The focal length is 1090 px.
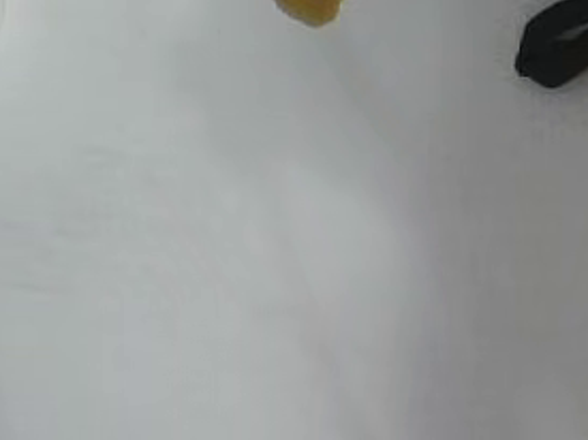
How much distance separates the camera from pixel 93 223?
1.342 feet

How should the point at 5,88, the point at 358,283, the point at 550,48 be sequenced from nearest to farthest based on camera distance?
the point at 550,48 < the point at 358,283 < the point at 5,88

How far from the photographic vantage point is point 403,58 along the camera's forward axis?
12.53 inches

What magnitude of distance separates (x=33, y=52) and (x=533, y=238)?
0.695ft

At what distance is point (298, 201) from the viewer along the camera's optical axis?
0.349 meters

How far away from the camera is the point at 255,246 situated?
0.362 m

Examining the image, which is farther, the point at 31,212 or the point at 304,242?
the point at 31,212

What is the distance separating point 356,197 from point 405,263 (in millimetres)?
26

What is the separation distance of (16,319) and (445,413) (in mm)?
197

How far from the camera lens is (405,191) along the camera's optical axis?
1.064 ft

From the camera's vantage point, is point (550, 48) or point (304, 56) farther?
point (304, 56)

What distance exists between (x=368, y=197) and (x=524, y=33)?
0.073 m

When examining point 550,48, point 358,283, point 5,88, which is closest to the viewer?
point 550,48

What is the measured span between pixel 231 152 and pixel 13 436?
17.3 cm

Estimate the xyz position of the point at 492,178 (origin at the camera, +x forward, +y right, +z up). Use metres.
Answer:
(0.307, 0.056, 0.012)

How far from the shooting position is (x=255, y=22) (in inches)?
13.78

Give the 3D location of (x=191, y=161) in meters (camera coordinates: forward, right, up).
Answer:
(0.374, -0.035, 0.020)

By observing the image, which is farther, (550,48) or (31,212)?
(31,212)

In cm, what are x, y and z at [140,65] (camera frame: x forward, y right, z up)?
(38.3, -5.4, 5.4)

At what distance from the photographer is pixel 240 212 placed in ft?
1.195

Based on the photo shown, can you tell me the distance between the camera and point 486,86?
303 millimetres

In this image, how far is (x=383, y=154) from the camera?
0.327 metres

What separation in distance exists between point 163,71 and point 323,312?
0.101 meters
